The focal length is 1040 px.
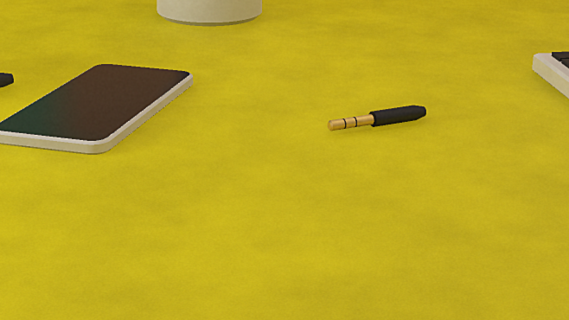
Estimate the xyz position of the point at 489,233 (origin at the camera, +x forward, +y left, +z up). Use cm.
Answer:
(48.9, -9.6, -3.5)

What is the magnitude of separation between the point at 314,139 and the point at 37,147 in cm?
15.8

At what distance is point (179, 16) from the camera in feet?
2.835

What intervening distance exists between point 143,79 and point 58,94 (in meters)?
0.061

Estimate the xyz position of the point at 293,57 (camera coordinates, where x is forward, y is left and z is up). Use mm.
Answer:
(777, -7, 76)

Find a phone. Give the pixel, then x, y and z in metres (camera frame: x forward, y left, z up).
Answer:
(92, 109), at (0.628, 0.115, 0.030)

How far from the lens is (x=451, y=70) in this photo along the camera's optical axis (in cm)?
75.1

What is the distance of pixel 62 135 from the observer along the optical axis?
583mm

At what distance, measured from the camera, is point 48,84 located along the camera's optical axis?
2.308 ft

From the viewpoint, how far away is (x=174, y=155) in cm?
58.0

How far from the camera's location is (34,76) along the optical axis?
720mm

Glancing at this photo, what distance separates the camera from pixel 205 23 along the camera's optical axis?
862 mm

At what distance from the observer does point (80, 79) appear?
2.254 feet
